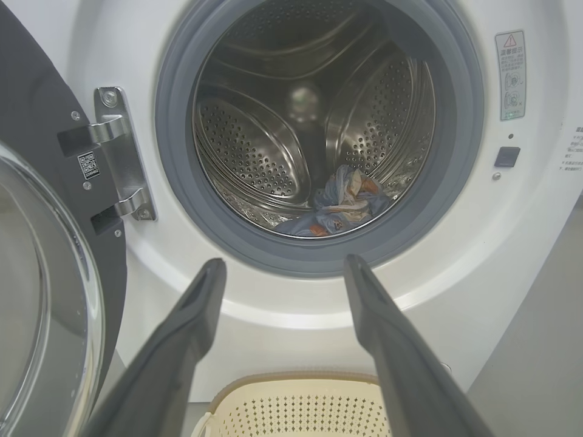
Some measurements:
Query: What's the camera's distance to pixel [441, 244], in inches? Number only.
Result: 15.0
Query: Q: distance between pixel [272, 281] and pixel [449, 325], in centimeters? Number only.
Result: 26.2
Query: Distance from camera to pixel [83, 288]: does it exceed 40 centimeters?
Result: nope
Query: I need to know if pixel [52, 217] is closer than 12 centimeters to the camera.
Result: nope
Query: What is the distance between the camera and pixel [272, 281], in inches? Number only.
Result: 16.0
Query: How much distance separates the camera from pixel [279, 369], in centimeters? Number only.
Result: 46.9
